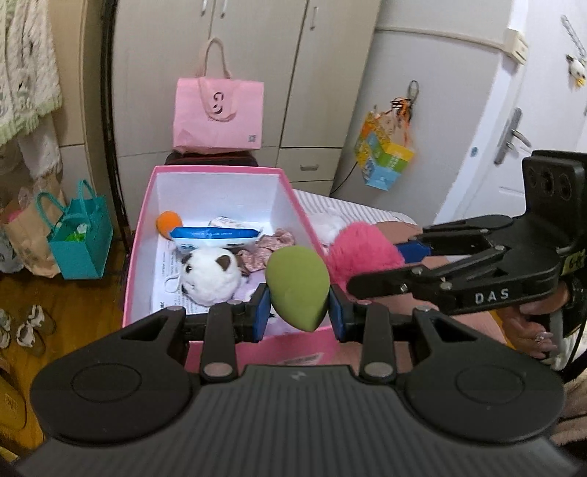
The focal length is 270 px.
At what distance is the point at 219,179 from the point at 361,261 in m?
0.301

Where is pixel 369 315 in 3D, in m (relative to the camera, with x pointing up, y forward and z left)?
(-0.033, 0.097, -0.028)

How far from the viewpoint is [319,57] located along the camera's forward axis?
3.204 ft

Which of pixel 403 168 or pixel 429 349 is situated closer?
pixel 429 349

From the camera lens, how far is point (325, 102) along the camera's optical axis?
1.130 meters

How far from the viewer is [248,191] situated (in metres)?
0.447

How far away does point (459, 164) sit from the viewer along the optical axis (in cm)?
73.7

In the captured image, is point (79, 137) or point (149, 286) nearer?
point (149, 286)

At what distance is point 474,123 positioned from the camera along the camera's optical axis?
65.9 centimetres

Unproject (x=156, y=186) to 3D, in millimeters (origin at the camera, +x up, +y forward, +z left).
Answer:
(62, 381, 215)

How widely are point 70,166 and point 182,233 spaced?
3.481 feet

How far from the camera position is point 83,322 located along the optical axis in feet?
2.702

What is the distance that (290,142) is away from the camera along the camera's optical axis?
1196 mm

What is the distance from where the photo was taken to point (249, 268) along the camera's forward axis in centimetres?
35.4

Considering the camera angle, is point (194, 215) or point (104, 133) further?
point (104, 133)

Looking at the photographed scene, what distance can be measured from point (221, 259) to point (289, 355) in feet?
0.443

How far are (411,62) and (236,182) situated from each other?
90.1 centimetres
